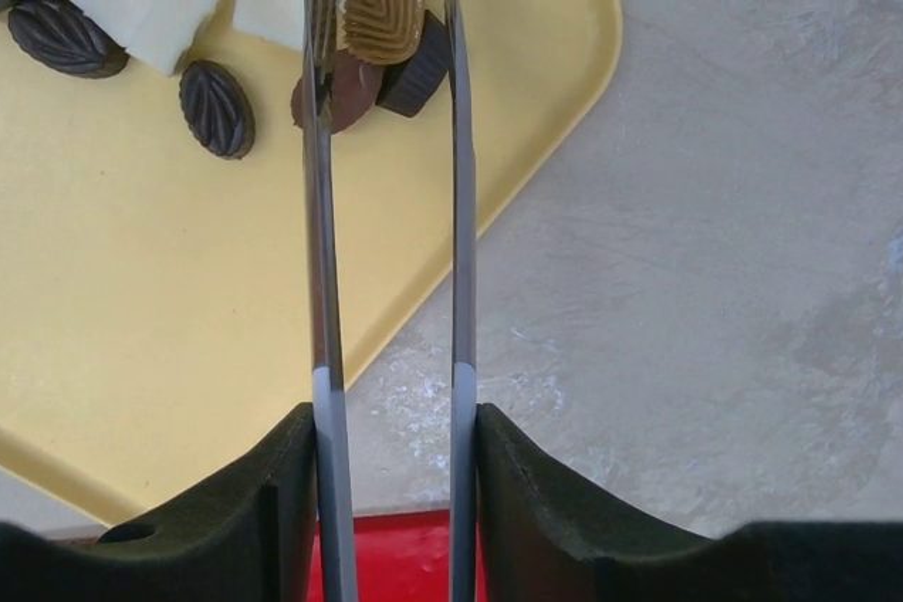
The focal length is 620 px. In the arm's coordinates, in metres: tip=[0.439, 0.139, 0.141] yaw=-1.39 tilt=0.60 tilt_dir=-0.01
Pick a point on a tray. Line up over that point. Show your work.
Tray: at (51, 280)
Where the gripper would land: (363, 299)
Error right in the image: about -0.125 m
Error up in the image: about 0.013 m
Image right, in the arm's axes = (cos(yaw), sin(yaw)) = (cos(-1.39), sin(-1.39)) = (0.180, -0.984)
Image up, in the arm's axes = (-sin(yaw), cos(yaw)) = (0.984, 0.180)
Move = error right * image right + error up * image up = -0.125 * (0.180, -0.984) + 0.013 * (0.984, 0.180) = (-0.010, 0.125) m
Target = tip + move = (0.439, 0.139) + (-0.010, 0.125) = (0.429, 0.264) m
Length of the move = sqrt((-0.010)^2 + 0.125^2) = 0.125 m
Lined up to begin with (within 0.02 m)? 0.125 >= 0.02, so no
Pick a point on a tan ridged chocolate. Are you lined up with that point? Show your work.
Tan ridged chocolate: at (385, 43)
Where the gripper would land: (363, 299)
Error right in the image: about 0.007 m
Error up in the image: about 0.094 m
Image right, in the arm's axes = (cos(yaw), sin(yaw)) = (cos(-1.39), sin(-1.39)) = (0.180, -0.984)
Image up, in the arm's axes = (-sin(yaw), cos(yaw)) = (0.984, 0.180)
Move = error right * image right + error up * image up = 0.007 * (0.180, -0.984) + 0.094 * (0.984, 0.180) = (0.094, 0.010) m
Target = tip + move = (0.439, 0.139) + (0.094, 0.010) = (0.533, 0.149) m
Length of the move = sqrt(0.094^2 + 0.010^2) = 0.095 m
Lined up (within 0.02 m)? 0.095 >= 0.02, so no
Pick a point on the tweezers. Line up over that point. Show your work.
Tweezers: at (314, 107)
Where the gripper would land: (363, 299)
Error right in the image: about -0.016 m
Error up in the image: about 0.070 m
Image right, in the arm's axes = (cos(yaw), sin(yaw)) = (cos(-1.39), sin(-1.39)) = (0.180, -0.984)
Image up, in the arm's axes = (-sin(yaw), cos(yaw)) = (0.984, 0.180)
Move = error right * image right + error up * image up = -0.016 * (0.180, -0.984) + 0.070 * (0.984, 0.180) = (0.066, 0.028) m
Target = tip + move = (0.439, 0.139) + (0.066, 0.028) = (0.505, 0.167) m
Length of the move = sqrt(0.066^2 + 0.028^2) = 0.072 m
Lined up to begin with (within 0.02 m)? 0.072 >= 0.02, so no
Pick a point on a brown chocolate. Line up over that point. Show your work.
Brown chocolate: at (355, 74)
Where the gripper would land: (363, 299)
Error right in the image: about -0.001 m
Error up in the image: about 0.087 m
Image right, in the arm's axes = (cos(yaw), sin(yaw)) = (cos(-1.39), sin(-1.39)) = (0.180, -0.984)
Image up, in the arm's axes = (-sin(yaw), cos(yaw)) = (0.984, 0.180)
Move = error right * image right + error up * image up = -0.001 * (0.180, -0.984) + 0.087 * (0.984, 0.180) = (0.085, 0.017) m
Target = tip + move = (0.439, 0.139) + (0.085, 0.017) = (0.524, 0.156) m
Length of the move = sqrt(0.085^2 + 0.017^2) = 0.087 m
Lined up to begin with (within 0.02 m)? 0.087 >= 0.02, so no
